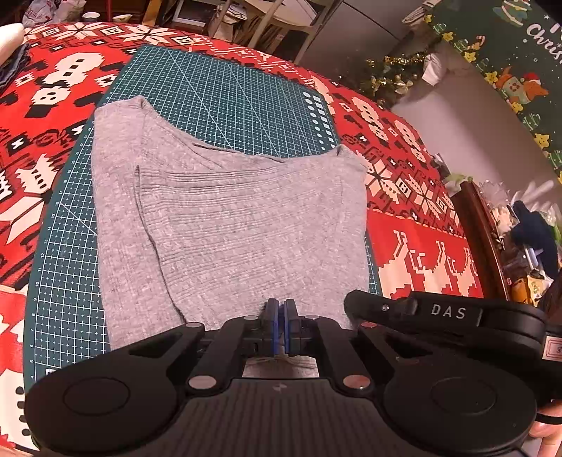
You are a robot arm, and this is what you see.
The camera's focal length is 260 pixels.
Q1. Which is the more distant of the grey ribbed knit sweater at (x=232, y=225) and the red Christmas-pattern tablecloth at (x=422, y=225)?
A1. The red Christmas-pattern tablecloth

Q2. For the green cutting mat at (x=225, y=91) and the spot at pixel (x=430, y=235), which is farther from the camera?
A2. The spot at pixel (x=430, y=235)

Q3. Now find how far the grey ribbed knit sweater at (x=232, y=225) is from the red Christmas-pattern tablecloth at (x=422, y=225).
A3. ~30.2 centimetres

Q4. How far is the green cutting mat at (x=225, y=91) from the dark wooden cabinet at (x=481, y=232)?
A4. ~78.5 centimetres

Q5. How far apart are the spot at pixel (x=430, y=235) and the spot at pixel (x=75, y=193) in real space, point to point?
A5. ~43.7 centimetres

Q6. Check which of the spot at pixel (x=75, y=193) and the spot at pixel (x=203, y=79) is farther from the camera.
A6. The spot at pixel (x=203, y=79)

